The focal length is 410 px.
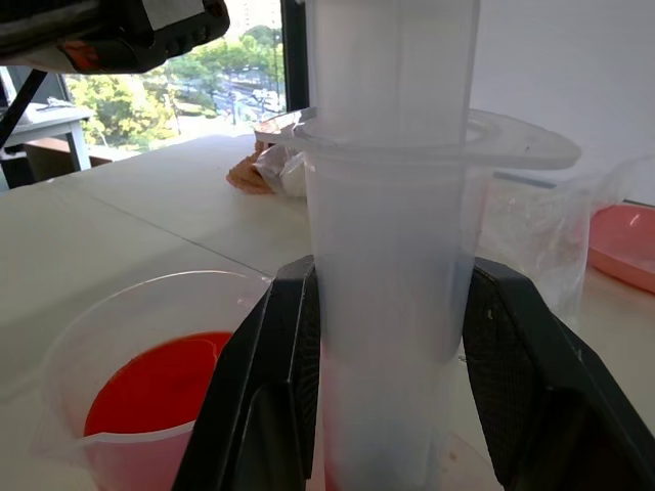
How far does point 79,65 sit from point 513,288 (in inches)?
4.48

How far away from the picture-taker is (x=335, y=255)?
8.1 cm

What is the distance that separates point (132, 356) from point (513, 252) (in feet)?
0.98

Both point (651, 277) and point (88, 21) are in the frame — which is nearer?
point (88, 21)

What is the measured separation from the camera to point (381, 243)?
2.96 inches

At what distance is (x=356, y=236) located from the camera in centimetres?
7.7

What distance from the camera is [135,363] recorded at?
198mm

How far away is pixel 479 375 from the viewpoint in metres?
0.07

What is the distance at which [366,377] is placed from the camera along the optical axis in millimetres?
87

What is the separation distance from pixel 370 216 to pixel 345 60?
0.03 m

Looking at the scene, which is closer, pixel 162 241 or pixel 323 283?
pixel 323 283

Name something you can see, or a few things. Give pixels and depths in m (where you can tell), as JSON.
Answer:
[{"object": "counter", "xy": [133, 219], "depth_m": 0.502}, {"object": "red-tinted clear spouted beaker", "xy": [133, 399]}]

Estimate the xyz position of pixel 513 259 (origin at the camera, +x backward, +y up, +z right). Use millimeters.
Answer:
(-337, -12, 161)

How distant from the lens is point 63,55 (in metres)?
0.10

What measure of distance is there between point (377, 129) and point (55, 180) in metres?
0.73

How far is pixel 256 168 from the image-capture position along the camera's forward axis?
558 mm

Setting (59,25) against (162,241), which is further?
(162,241)

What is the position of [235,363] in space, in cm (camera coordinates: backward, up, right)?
(-6.3, -1.9, -1.3)
